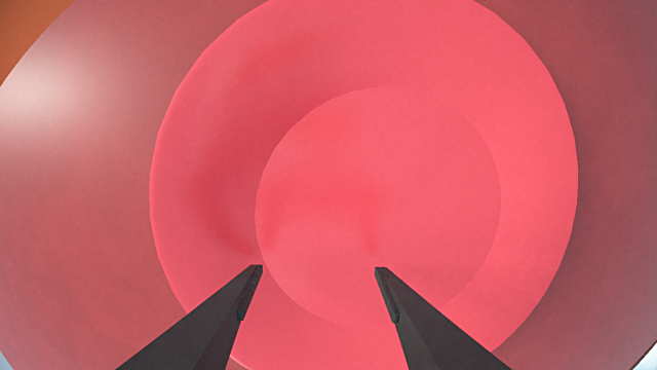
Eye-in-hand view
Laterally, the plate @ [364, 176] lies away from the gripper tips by two centimetres right.
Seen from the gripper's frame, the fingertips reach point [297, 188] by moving one centimetre left, three centimetres up and one centimetre forward.
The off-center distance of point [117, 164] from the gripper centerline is eleven centimetres left.
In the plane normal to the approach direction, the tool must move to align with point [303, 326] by one centimetre left and four centimetres down.
